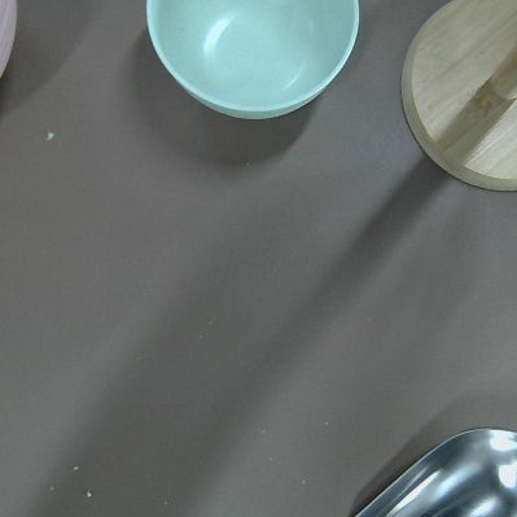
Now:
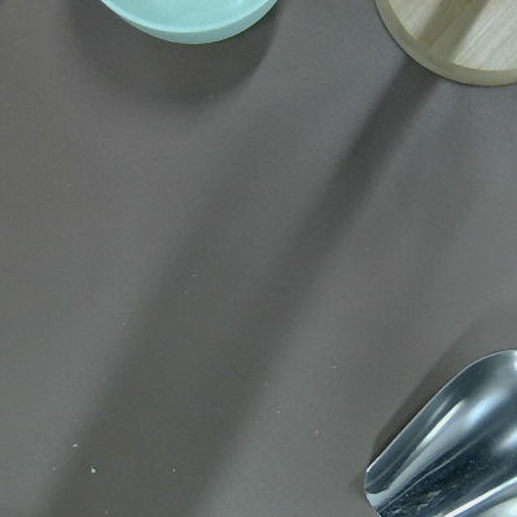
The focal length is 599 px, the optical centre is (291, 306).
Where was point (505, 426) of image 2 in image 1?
[475, 498]
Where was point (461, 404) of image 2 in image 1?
[438, 473]
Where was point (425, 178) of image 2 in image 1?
[428, 263]
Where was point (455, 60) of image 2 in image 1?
[466, 164]
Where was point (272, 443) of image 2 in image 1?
[261, 488]
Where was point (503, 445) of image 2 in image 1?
[471, 514]
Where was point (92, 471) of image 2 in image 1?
[88, 494]
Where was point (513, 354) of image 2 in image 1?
[490, 432]
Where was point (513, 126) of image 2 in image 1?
[510, 228]
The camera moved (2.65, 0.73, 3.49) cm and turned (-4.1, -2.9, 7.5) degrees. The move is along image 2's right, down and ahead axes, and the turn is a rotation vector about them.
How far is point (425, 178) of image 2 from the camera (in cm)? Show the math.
In image 1: (428, 263)
Lens distortion: small
Without the rotation = (428, 263) rotated by (4.1, 2.9, -7.5) degrees = (452, 199)
Disparity in x = 452 - 425 = 27 px
Pixels from centre = 452 - 291 = 161 px
Depth = (focal length · move right - pixels from centre · move ahead) / disparity = (599 · 2.65 - 161 · 3.49) / 27 = (1587.35 - 561.89) / 27 = 1025.46 / 27 = 38.0 cm
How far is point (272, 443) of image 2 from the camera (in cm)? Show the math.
In image 1: (261, 488)
Lens distortion: small
Without the rotation = (261, 488) rotated by (4.1, 2.9, -7.5) degrees = (312, 442)
Disparity in x = 312 - 272 = 40 px
Pixels from centre = 312 - 291 = 21 px
Depth = (focal length · move right - pixels from centre · move ahead) / disparity = (599 · 2.65 - 21 · 3.49) / 40 = (1587.35 - 73.29) / 40 = 1514.06 / 40 = 37.9 cm
